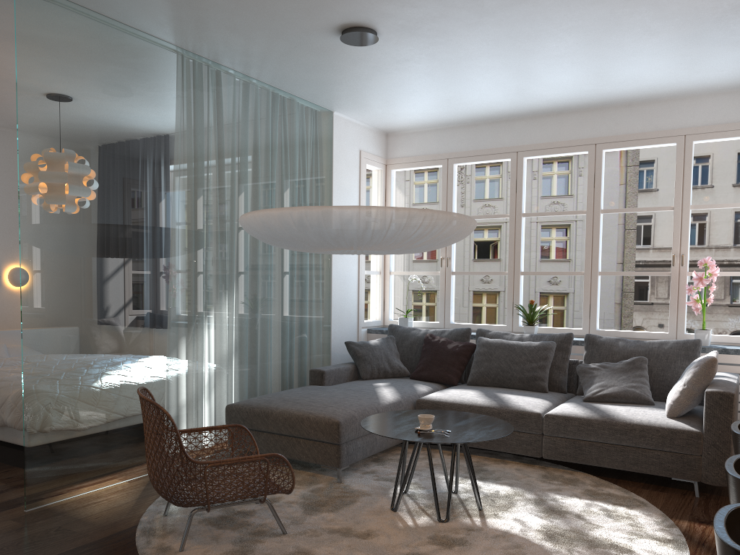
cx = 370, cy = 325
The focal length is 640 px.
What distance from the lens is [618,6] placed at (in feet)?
11.5

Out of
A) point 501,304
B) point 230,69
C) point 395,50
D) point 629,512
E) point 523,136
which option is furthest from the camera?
point 501,304

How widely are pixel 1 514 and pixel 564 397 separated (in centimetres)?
377

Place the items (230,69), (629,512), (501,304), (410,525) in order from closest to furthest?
(410,525) < (629,512) < (230,69) < (501,304)

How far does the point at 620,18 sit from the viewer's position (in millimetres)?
3665

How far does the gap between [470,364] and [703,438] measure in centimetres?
210

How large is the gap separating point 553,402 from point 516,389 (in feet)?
1.52

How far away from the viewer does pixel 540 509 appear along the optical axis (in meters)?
3.56

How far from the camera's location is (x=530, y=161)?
61.4m

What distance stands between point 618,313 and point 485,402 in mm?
56223

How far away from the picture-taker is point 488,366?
16.9 ft

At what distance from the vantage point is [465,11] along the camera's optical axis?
361 cm

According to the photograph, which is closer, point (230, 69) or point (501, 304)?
point (230, 69)

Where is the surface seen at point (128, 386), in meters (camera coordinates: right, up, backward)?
(-1.50, -0.38, -3.97)

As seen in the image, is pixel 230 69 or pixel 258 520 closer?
pixel 258 520

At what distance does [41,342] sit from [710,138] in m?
4.97

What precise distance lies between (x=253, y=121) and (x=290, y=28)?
1.07 metres

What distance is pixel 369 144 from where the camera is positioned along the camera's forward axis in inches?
246

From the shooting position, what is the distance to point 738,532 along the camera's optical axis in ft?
5.52

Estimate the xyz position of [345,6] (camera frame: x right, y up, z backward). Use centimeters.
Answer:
(-14, 178, -356)

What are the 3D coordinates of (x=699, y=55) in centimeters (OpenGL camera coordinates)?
(218, 179, -422)

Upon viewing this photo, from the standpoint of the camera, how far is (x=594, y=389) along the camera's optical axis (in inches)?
180

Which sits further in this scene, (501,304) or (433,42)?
(501,304)
